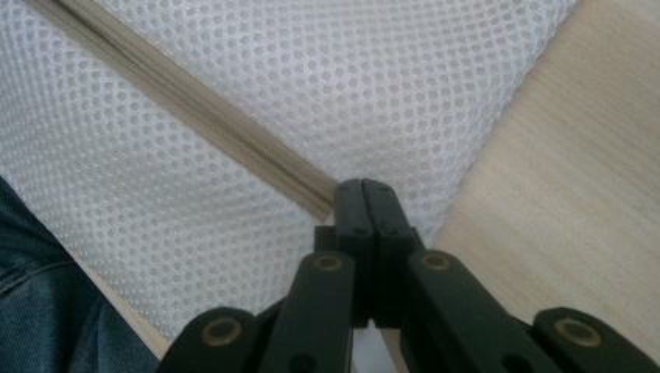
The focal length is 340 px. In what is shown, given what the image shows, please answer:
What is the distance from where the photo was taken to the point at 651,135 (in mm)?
105

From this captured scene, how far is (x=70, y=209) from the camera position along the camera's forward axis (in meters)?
0.10

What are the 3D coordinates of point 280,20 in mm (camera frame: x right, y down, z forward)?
(-15, -51, 104)

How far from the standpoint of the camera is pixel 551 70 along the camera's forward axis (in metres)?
0.11

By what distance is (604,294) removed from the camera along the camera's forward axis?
10.3cm

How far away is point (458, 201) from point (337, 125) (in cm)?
4.8

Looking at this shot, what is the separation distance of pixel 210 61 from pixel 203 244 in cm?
5.4

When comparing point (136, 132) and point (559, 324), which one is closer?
point (559, 324)

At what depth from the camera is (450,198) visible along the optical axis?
0.352 ft

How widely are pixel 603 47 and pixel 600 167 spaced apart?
39 millimetres

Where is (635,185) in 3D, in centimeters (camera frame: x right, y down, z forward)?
(9.5, 0.0, 10.4)

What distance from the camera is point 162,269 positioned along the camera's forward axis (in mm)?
96

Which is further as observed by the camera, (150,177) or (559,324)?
(150,177)

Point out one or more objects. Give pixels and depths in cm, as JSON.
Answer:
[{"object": "zipper", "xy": [193, 109], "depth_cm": 10.0}]

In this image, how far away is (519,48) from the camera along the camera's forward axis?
0.353ft

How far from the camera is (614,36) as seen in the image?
0.11 metres

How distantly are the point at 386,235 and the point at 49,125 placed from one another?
0.351ft
